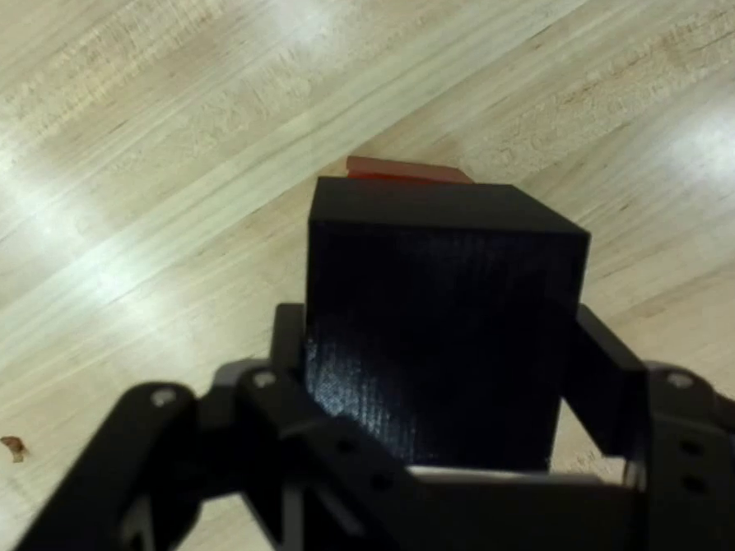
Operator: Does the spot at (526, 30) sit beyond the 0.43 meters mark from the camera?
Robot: No
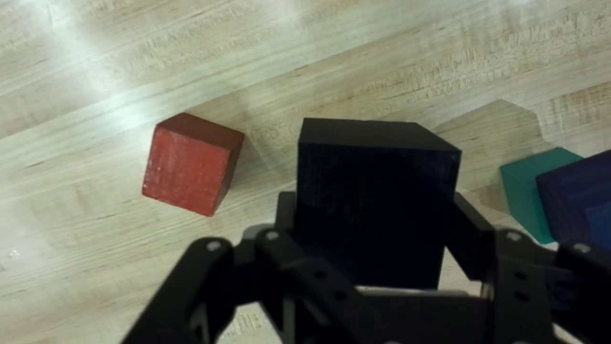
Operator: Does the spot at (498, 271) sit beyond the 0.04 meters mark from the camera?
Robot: Yes
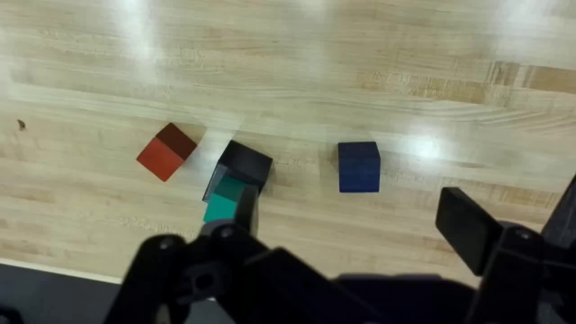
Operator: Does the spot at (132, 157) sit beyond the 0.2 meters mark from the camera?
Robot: Yes
